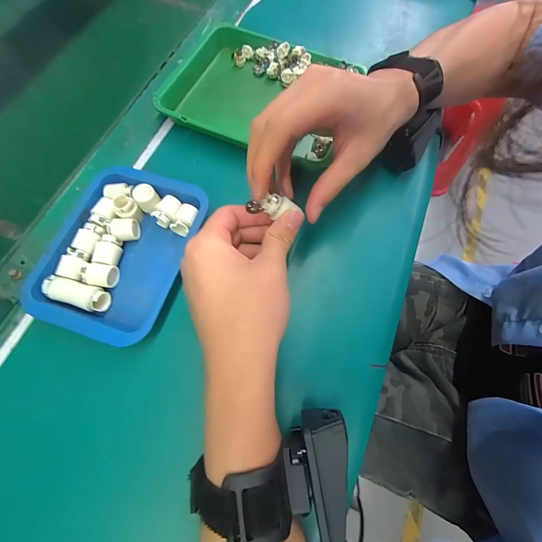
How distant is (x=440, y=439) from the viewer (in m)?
0.32

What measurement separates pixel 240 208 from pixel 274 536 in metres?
0.21

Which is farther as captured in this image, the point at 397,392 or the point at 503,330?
the point at 397,392

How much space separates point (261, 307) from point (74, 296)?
173 mm

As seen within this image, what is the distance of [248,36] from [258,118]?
0.24m

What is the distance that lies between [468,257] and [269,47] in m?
1.03

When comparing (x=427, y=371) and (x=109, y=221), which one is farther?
(x=427, y=371)

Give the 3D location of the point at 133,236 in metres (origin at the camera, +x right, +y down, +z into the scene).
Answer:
(-0.131, -0.033, 0.253)

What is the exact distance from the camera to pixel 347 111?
0.18m

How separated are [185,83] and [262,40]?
11.5cm

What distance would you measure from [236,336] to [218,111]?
26.9 cm

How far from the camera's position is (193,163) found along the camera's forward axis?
297 mm

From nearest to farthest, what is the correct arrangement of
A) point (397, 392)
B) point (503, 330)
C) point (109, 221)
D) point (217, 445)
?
point (217, 445) → point (109, 221) → point (503, 330) → point (397, 392)

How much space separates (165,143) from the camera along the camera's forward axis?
0.30 m

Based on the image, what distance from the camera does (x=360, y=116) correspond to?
0.620ft

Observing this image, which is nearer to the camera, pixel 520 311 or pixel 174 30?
pixel 520 311

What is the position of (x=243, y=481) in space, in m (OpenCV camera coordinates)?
(-0.014, 0.111, 0.140)

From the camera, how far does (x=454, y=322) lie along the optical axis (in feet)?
1.29

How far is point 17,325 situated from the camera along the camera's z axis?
23.6 cm

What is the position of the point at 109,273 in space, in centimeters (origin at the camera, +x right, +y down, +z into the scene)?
(-14.4, 0.2, 23.6)

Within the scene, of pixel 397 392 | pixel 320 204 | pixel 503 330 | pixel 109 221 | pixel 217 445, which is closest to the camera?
pixel 217 445

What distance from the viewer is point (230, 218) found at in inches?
8.27

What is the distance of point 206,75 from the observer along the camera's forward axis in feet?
1.07
